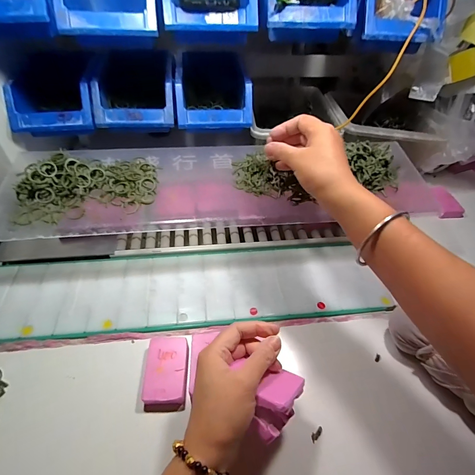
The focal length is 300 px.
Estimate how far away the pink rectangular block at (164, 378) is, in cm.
34.9
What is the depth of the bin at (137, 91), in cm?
51.0
